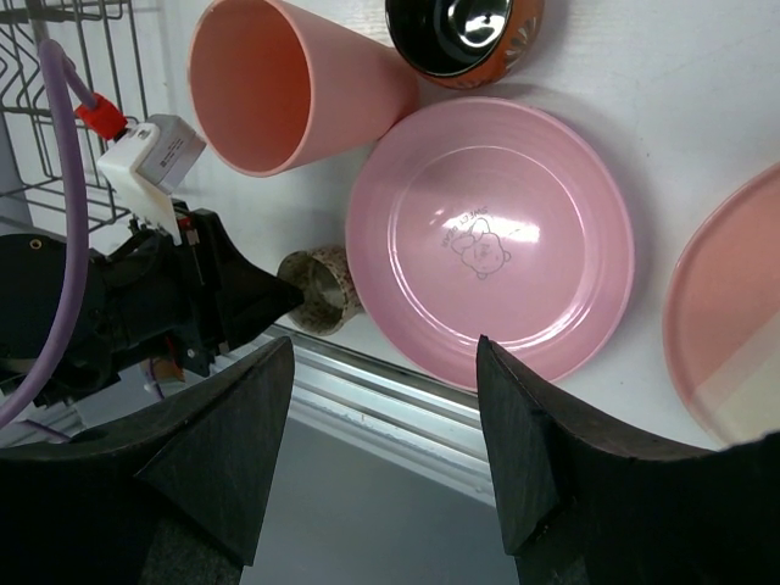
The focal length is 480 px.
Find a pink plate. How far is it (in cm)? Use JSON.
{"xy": [489, 228], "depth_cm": 32.9}
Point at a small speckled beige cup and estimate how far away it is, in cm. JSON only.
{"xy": [323, 316], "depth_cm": 41.4}
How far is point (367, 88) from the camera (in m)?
0.26
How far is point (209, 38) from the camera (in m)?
0.25
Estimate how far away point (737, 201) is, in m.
0.25
